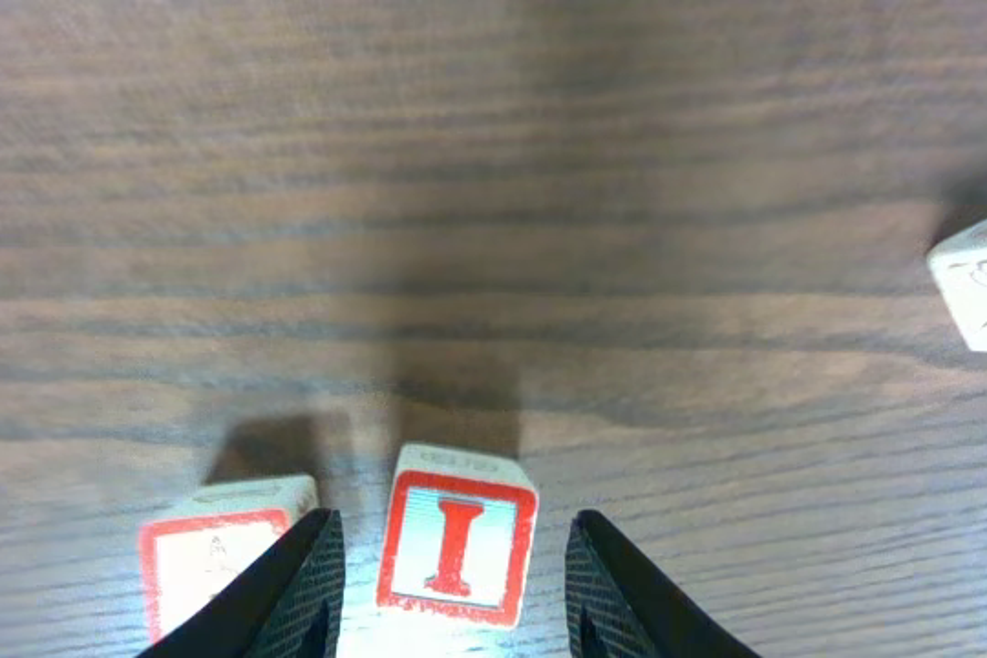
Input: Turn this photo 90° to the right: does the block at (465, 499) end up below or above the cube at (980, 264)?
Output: above
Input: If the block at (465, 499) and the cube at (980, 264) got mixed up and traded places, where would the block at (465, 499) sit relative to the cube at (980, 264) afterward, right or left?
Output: right
